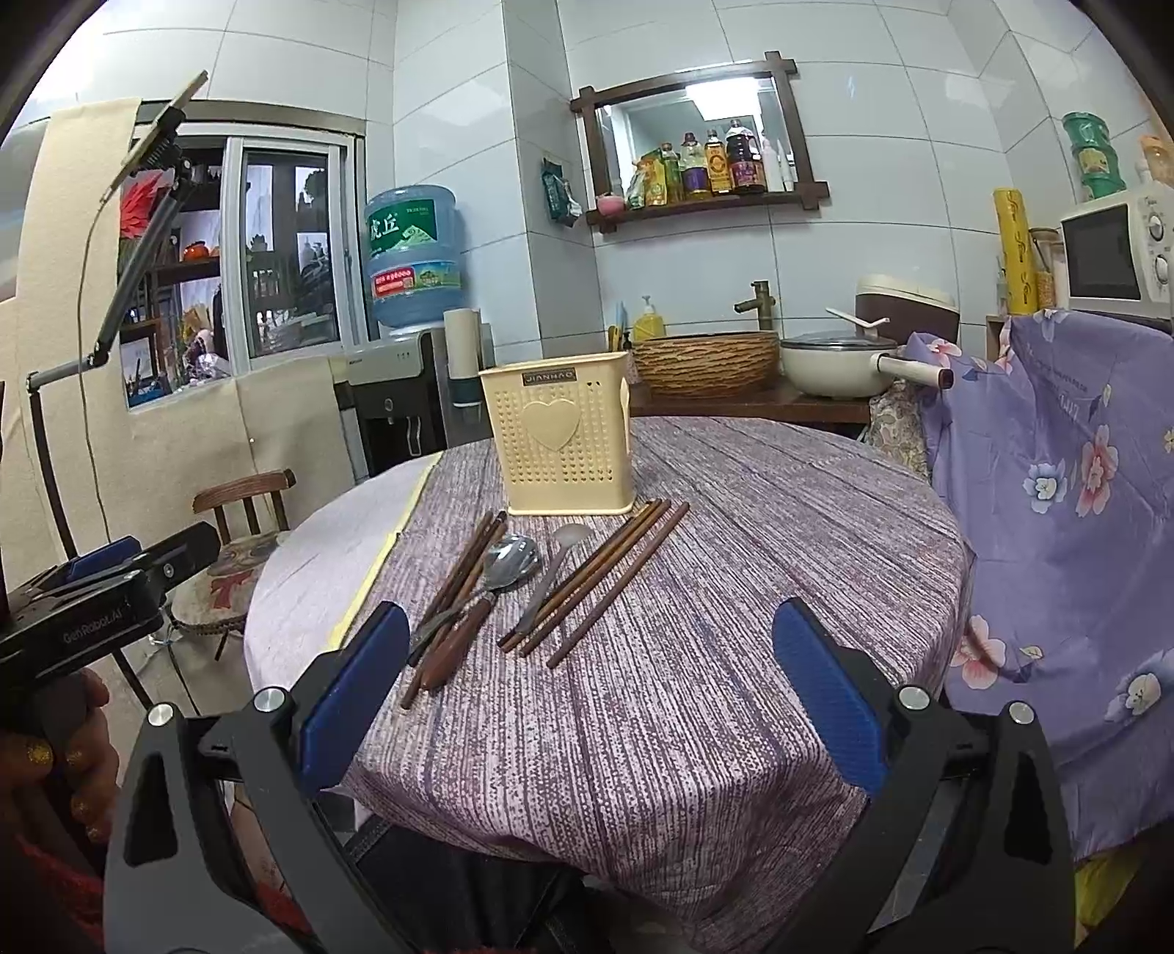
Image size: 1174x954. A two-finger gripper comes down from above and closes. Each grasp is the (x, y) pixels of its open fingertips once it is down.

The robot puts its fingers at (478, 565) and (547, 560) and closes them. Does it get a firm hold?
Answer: Yes

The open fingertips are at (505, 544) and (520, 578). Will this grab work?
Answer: No

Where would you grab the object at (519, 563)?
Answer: [[478, 557], [550, 572]]

